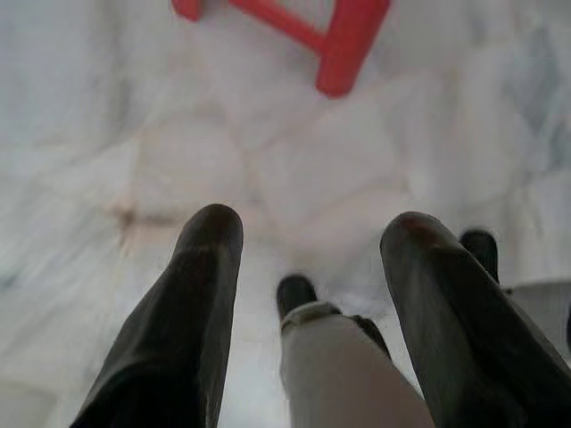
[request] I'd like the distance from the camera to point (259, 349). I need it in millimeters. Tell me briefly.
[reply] Depth: 626 millimeters.
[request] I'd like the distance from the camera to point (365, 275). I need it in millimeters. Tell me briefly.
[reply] Depth: 644 millimeters.
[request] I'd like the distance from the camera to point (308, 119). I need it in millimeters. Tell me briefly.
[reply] Depth: 637 millimeters.
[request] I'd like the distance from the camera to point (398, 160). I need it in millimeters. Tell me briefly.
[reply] Depth: 652 millimeters.
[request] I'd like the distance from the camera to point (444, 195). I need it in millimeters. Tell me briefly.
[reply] Depth: 662 millimeters.
